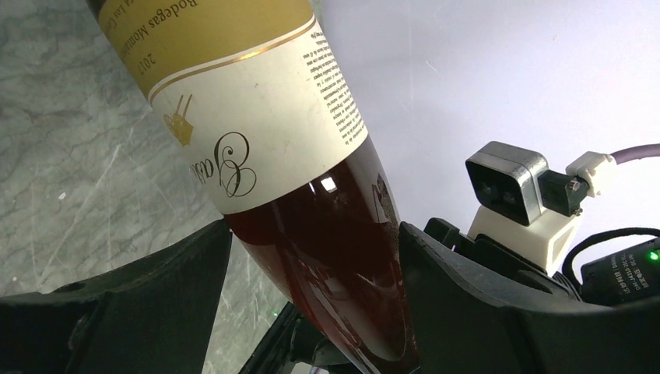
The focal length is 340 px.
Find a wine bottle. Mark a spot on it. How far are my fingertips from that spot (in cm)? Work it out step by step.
Where the fingertips would meet: at (315, 228), depth ≈ 14.9 cm
Wine bottle: at (229, 62), depth ≈ 10.3 cm
Forward = object depth - fingertip depth = 10.3 - 14.9 = -4.6 cm
Right of the fingertips ≈ -2.4 cm
Down from the fingertips ≈ -5.6 cm
Total distance = √(forward² + right² + down²) = √((-4.6)² + (-2.4)² + (-5.6)²) = 7.6 cm
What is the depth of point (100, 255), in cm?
21.7
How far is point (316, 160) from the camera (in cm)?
11.6
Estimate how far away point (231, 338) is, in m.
0.341
